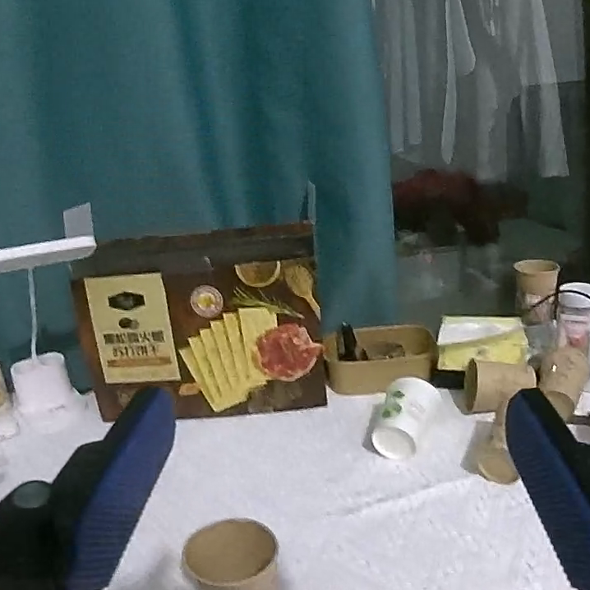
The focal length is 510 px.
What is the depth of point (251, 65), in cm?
74.2
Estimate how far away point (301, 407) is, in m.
0.71
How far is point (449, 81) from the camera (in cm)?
108.5
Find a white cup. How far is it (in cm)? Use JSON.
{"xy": [409, 407], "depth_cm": 58.5}
